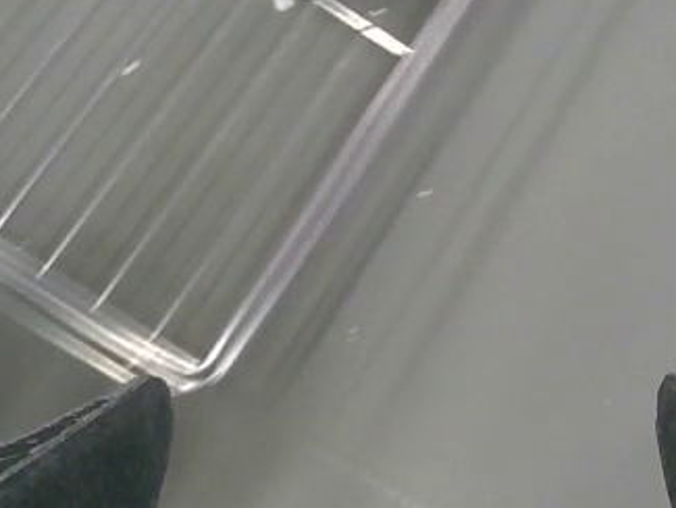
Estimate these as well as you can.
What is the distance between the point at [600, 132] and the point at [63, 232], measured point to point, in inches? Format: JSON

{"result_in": 11.5}

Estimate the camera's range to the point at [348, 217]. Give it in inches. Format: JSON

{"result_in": 17.1}

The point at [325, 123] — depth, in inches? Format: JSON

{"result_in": 17.5}

